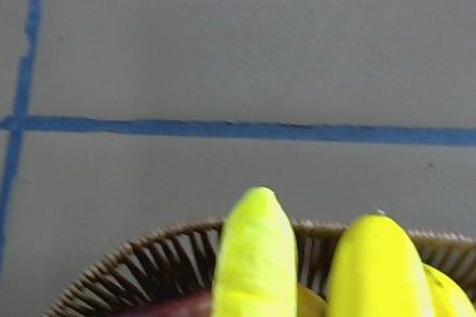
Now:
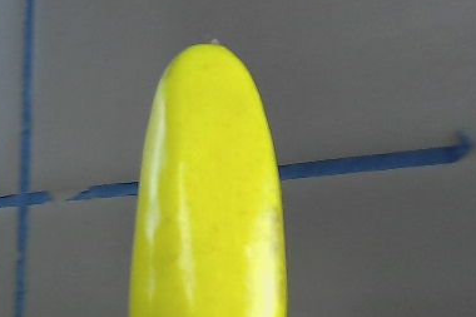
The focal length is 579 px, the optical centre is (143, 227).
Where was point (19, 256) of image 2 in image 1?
out of view
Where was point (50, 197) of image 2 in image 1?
out of view
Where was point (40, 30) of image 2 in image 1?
out of view
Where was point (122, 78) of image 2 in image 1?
out of view
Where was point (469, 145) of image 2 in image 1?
out of view
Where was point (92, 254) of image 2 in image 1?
out of view
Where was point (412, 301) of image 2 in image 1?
out of view
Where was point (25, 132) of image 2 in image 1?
out of view
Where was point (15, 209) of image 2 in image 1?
out of view
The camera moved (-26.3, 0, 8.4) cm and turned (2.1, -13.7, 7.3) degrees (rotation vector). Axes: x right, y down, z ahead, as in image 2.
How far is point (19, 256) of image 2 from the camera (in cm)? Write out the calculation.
Same point in image 1: out of view, so can't triangulate
Estimated depth ≈ 45.1 cm
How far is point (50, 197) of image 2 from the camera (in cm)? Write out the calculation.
Same point in image 1: out of view, so can't triangulate
Estimated depth ≈ 44.9 cm
